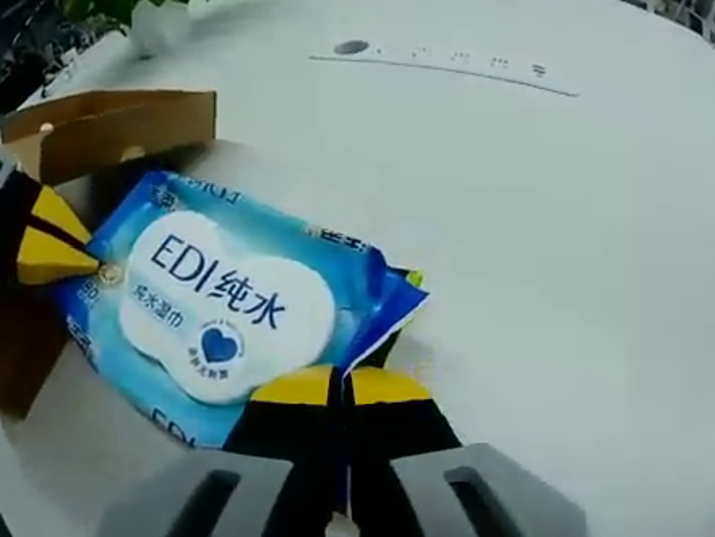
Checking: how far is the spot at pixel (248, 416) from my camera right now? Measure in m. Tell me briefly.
Close to 0.081 metres.
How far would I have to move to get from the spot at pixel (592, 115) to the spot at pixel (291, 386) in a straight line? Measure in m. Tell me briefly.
Around 0.297 metres, point to point.
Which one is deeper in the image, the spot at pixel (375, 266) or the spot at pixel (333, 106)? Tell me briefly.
The spot at pixel (333, 106) is farther.
